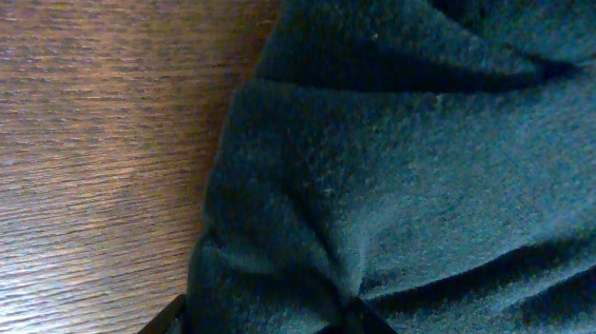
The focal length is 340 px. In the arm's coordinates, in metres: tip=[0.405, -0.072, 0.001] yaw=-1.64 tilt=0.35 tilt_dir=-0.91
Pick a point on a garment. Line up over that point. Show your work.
Garment: at (407, 184)
Spot straight below the gripper: (265, 311)
Error right in the picture ≈ 0.042 m
Error up in the picture ≈ 0.034 m
Picture right, in the arm's axes = (cos(yaw), sin(yaw)) = (cos(-1.64), sin(-1.64)) = (-0.069, -0.998)
Picture up, in the arm's axes = (-sin(yaw), cos(yaw)) = (0.998, -0.069)
Move = error right * picture right + error up * picture up = 0.042 * (-0.069, -0.998) + 0.034 * (0.998, -0.069) = (0.031, -0.044) m
New position = tip + move = (0.405, -0.072) + (0.031, -0.044) = (0.436, -0.116) m
Length of the move = sqrt(0.031^2 + (-0.044)^2) = 0.054 m
Lined up already (within 0.02 m)? 0.054 >= 0.02, so no
